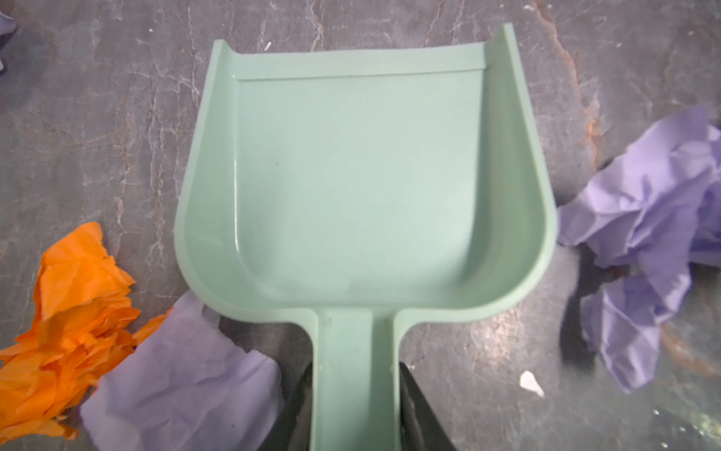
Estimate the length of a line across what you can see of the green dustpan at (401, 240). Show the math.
Actual span ≈ 13.6 cm
Opposite edges: (176, 252), (556, 232)
Span in the image = √((556 - 176)² + (252 - 232)²) = 381 px
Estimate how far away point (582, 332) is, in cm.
10.8
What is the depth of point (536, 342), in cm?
10.8
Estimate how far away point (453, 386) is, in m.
0.11
